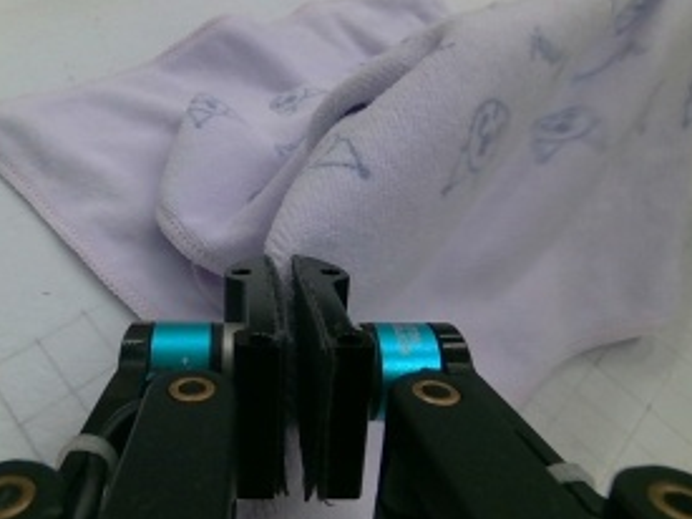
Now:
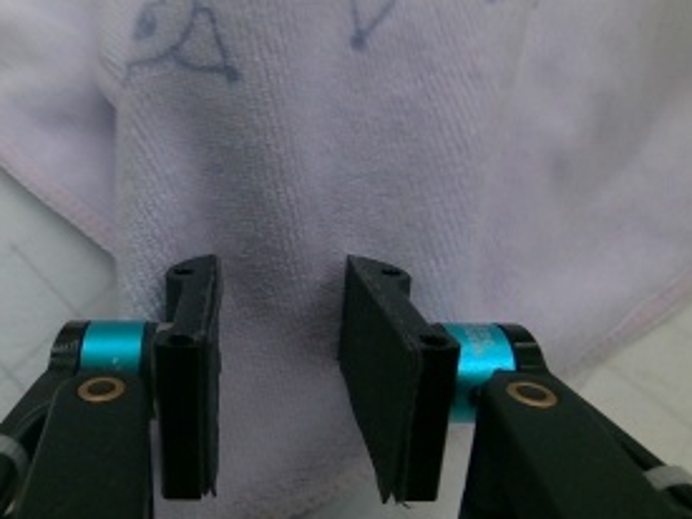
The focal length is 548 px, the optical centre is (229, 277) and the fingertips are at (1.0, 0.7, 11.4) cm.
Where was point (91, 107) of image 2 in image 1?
[147, 232]
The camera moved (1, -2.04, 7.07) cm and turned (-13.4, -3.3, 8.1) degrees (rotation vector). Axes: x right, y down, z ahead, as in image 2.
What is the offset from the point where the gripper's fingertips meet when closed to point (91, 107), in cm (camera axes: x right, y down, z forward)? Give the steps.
Same point in image 1: (147, 232)
Lens distortion: small
Corrected for the turn = (147, 232) rotated by (13.4, 3.3, -8.1) degrees = (161, 110)
Parallax in x = 161 - 91 = 70 px
Pixels from centre = 161 - 229 = -68 px
Depth = (focal length * move right - pixels from centre * move ahead) / parallax = (548 * 1 - (-68) * 7.07) / 70 = (548 - (-480.76)) / 70 = 1028.76 / 70 = 14.7 cm
Right of the camera = (x - centre x) * depth / focal length = (91 - 229) * 14.7 / 548 = -3.7 cm
Down from the camera = (y - centre y) * depth / focal length = (107 - 277) * 14.7 / 548 = -4.6 cm
Offset = (right, down, depth) - fingertips = (-3.7, -4.6, 14.7) - (1.0, 0.7, 11.4) = (-4.7, -5.3, 3.3) cm
If I closed now, would that point be between the fingertips? no
